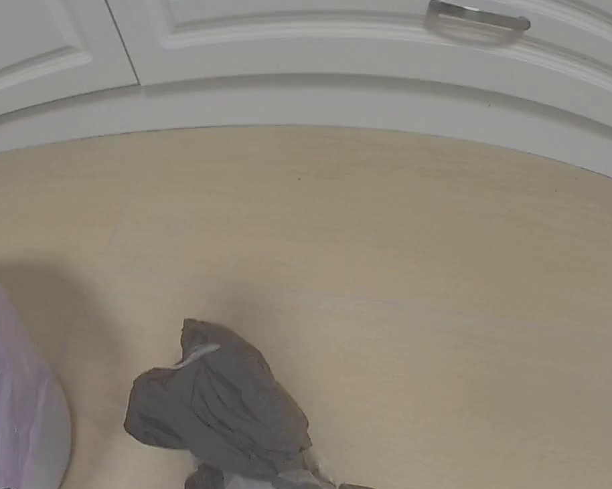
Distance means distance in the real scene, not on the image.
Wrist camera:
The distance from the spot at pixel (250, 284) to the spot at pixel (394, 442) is 19cm.
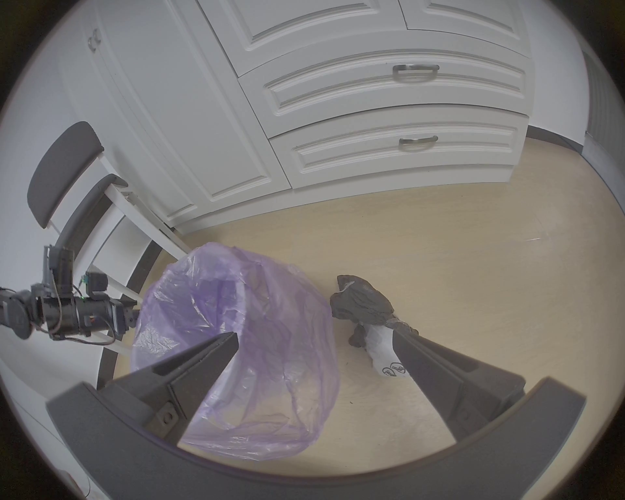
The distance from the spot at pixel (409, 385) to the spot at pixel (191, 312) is 38cm.
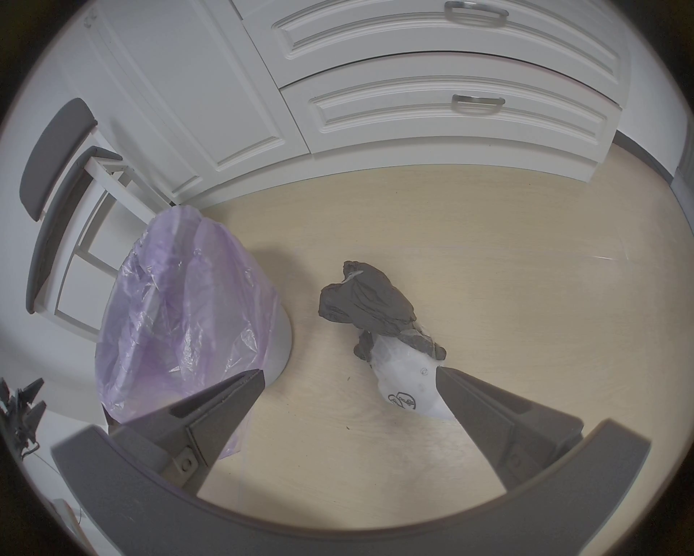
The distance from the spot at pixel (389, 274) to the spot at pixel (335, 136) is 35cm.
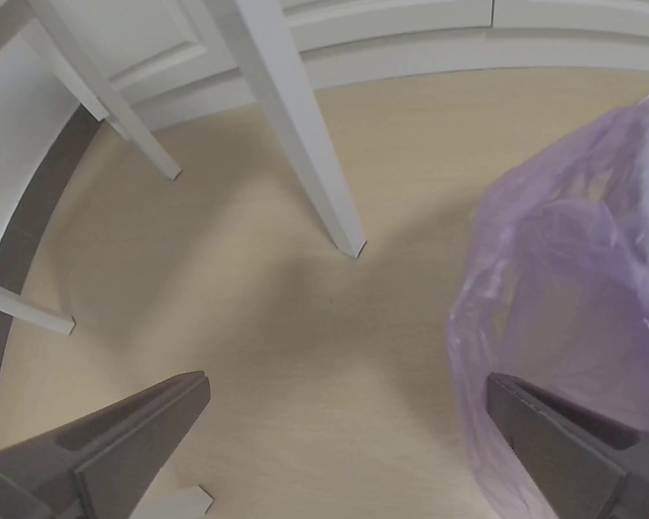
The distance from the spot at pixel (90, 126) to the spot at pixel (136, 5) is 53cm.
